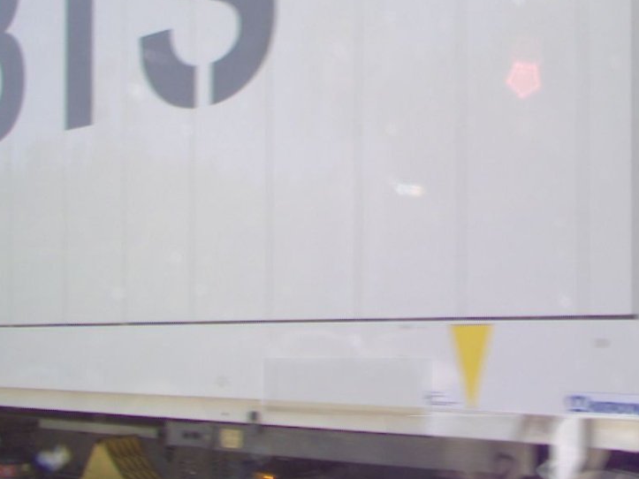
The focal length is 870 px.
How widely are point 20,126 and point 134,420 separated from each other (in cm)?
136

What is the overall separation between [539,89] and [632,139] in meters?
0.33

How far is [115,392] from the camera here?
363cm

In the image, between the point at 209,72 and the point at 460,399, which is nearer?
the point at 460,399

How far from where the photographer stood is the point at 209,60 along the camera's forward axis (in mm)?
3399

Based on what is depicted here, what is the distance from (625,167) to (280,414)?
1501 mm

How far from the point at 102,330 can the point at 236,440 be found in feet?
2.53

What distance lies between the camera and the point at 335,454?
290 centimetres

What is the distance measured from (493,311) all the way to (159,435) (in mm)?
2402

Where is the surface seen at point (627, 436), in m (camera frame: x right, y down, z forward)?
(0.81, 0.49, 2.15)

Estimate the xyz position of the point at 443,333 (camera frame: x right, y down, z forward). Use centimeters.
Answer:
(38, 27, 259)

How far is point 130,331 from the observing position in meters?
3.59

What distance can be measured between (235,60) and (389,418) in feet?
4.52

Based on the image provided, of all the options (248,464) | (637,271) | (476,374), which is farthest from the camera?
(248,464)

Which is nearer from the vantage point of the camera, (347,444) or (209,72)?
(347,444)

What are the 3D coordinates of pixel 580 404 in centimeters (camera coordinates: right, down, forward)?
(71, 43, 225)

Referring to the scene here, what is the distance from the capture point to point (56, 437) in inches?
186

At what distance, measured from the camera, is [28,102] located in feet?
13.7

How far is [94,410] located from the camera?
3.81 m

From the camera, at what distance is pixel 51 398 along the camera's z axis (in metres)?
4.05

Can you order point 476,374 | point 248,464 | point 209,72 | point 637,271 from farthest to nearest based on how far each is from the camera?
point 248,464, point 209,72, point 476,374, point 637,271

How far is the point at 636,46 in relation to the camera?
226cm

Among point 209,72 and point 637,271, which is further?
point 209,72
